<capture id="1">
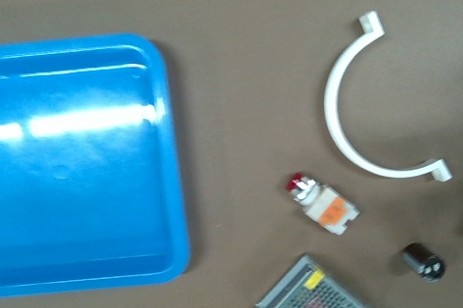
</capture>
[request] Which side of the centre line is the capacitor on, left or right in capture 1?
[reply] right
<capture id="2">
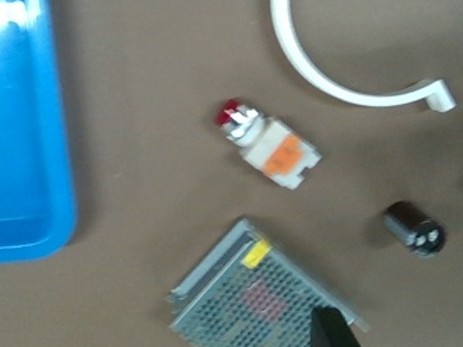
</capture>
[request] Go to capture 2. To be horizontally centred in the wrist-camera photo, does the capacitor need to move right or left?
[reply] left
